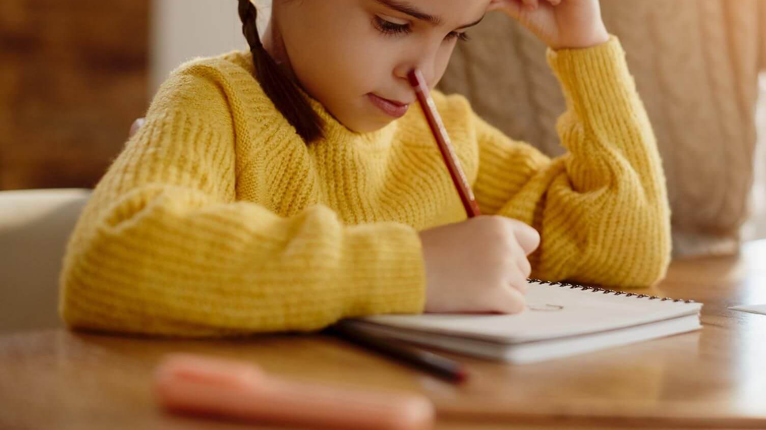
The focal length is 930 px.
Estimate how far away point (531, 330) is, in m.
0.652
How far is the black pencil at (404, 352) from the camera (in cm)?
57.0
